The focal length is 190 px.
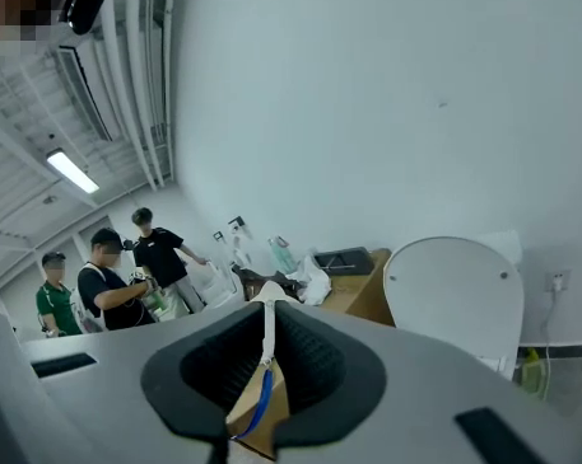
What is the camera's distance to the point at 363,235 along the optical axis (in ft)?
2.820

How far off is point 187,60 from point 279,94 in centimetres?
107.7

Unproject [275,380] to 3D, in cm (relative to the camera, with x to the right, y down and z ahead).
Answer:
(-3.1, 41.9, 48.0)

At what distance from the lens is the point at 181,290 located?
223.2 centimetres

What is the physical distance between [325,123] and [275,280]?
2.170 feet

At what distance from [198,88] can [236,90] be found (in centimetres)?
57.4

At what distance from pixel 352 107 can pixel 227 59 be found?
2.612 ft

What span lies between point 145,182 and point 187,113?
2.979 m

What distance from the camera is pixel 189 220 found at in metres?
3.823

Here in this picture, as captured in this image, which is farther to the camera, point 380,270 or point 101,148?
point 101,148

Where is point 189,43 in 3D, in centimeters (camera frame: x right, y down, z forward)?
(-70.6, -136.4, 88.7)

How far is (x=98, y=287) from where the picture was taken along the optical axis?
0.822 m

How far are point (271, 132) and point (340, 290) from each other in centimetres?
80.5

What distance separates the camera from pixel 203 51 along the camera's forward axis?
2.775 feet

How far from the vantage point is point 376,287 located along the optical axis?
721 mm

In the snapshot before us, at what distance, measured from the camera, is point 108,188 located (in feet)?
9.329

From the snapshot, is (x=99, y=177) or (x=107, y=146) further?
(x=99, y=177)

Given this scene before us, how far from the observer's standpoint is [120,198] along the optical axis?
327.4 cm

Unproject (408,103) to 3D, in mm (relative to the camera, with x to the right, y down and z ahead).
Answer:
(342, -346, 437)

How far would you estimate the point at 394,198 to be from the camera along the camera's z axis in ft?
2.135

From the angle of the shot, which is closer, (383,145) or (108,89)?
(383,145)

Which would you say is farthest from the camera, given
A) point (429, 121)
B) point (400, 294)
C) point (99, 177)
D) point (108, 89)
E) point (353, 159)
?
point (99, 177)

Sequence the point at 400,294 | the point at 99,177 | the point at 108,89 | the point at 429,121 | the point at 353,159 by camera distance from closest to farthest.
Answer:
the point at 429,121, the point at 400,294, the point at 353,159, the point at 108,89, the point at 99,177
